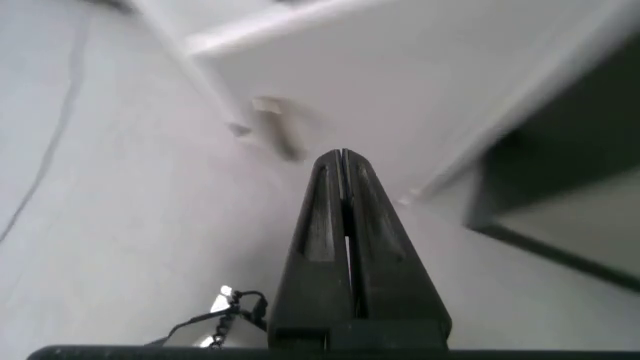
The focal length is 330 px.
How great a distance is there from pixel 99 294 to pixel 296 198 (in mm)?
649

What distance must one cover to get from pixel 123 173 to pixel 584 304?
1.449 meters

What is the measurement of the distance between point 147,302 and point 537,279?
1.141 m

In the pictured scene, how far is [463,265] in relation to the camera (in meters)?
0.969

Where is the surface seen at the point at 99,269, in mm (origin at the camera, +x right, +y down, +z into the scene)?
(-661, 273, 985)

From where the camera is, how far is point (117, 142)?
3.583ft

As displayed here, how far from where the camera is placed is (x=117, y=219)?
1.025 m

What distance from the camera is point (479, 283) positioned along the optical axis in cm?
95.6

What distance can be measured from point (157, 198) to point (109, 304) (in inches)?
13.17

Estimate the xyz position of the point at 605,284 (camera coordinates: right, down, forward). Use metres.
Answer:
(0.817, 0.298, 0.919)

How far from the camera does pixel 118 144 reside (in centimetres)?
109.0

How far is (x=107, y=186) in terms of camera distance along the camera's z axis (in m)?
1.052

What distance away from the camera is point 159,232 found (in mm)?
1016

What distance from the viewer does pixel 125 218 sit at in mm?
1026

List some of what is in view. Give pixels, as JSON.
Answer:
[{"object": "door panel", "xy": [401, 90]}]
